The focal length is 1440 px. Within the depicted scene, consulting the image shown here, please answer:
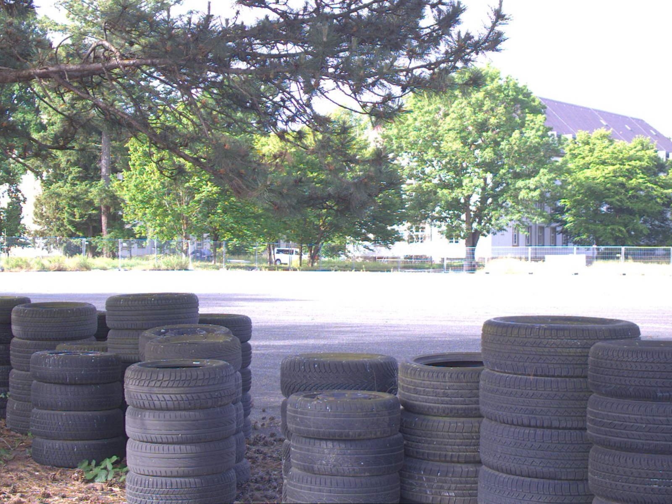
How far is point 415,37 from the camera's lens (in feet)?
37.2

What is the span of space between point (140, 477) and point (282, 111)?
289cm

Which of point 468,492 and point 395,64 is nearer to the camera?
point 468,492

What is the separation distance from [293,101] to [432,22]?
2.15 m

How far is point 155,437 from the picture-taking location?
25.9 ft

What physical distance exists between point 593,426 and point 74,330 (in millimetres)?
5445

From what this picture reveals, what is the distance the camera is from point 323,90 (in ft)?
31.2

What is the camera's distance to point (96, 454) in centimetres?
929

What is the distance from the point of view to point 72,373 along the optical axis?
926 cm

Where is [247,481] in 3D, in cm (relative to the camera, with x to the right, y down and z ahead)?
(-53, 136, 862)

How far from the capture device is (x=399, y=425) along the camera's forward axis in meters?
7.08

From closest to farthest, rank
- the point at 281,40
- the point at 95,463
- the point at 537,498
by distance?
1. the point at 537,498
2. the point at 95,463
3. the point at 281,40

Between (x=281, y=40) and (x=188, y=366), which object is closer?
(x=188, y=366)

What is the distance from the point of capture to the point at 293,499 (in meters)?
7.67

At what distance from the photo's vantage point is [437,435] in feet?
23.4

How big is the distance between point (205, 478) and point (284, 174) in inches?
100.0

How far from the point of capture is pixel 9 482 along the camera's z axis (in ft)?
29.4

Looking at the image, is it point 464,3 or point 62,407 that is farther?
point 464,3

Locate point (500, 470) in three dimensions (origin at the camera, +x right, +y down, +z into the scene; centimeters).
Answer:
(77, 101, 672)

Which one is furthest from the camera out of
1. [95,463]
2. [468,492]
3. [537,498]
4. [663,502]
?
[95,463]

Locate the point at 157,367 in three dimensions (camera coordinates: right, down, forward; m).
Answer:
(-1.06, 0.69, 8.59)

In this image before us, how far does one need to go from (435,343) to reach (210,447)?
13.7 m

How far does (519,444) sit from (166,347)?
9.77 feet
